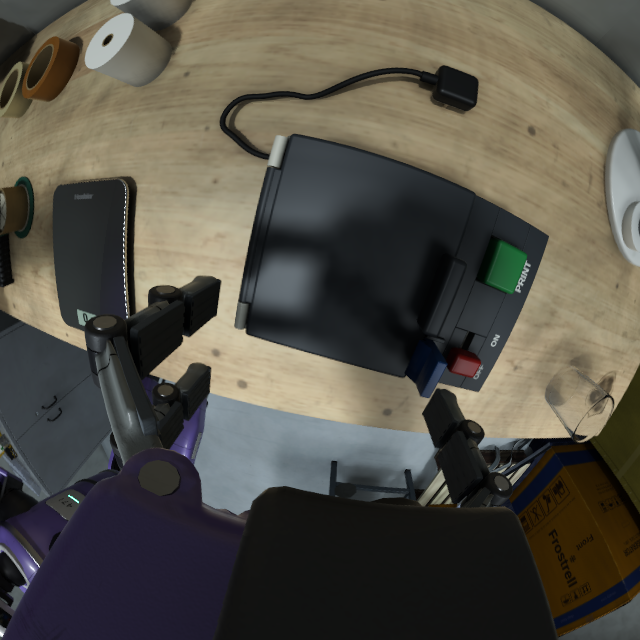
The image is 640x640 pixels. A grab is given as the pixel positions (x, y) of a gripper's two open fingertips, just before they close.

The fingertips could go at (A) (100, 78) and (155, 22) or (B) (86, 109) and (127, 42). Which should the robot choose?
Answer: A

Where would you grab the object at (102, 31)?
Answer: [[101, 81], [150, 19]]

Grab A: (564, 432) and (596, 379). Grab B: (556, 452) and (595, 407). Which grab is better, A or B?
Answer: A

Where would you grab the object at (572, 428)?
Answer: [[562, 431], [603, 383]]

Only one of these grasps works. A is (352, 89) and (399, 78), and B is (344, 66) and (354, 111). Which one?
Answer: B

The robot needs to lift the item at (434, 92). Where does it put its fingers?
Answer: [[342, 76], [347, 103]]

